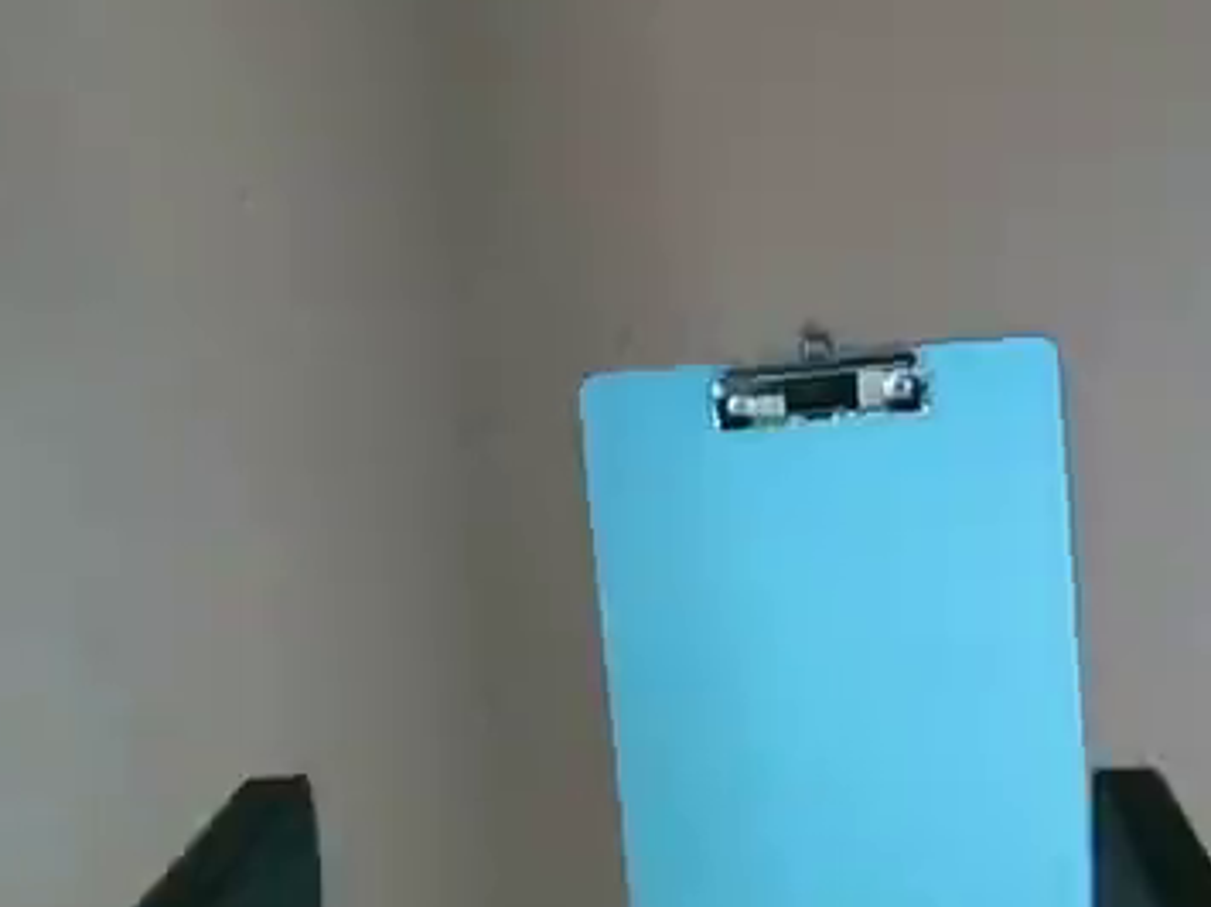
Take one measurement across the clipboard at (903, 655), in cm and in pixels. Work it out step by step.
Physical size ≈ 22.1 cm
Edge pixels: (609, 682), (1077, 640)
Size in pixels = √((1077 − 609)² + (682 − 640)²) = 470 px
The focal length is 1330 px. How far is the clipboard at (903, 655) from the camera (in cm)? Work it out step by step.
Distance = focal length × physical size / size in pixels = 1330 × 22.1 / 470 = 62.5 cm
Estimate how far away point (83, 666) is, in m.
0.606
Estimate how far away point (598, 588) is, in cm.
61.4
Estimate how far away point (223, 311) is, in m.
0.599
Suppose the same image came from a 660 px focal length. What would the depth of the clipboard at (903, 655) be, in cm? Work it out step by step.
Distance = focal length × physical size / size in pixels = 660 × 22.1 / 470 = 31.0 cm
